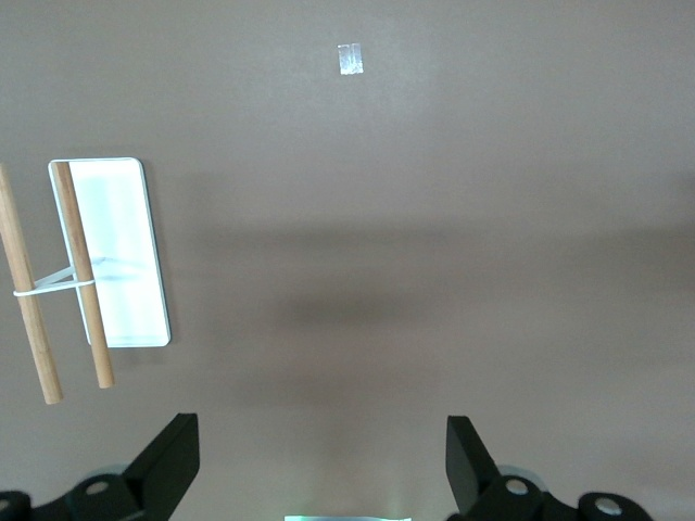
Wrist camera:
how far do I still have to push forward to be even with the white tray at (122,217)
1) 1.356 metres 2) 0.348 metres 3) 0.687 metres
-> 2
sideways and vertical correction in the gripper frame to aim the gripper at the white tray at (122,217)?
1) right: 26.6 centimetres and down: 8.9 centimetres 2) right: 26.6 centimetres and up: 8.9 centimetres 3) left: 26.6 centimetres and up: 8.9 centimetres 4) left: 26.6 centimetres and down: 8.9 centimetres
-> 3
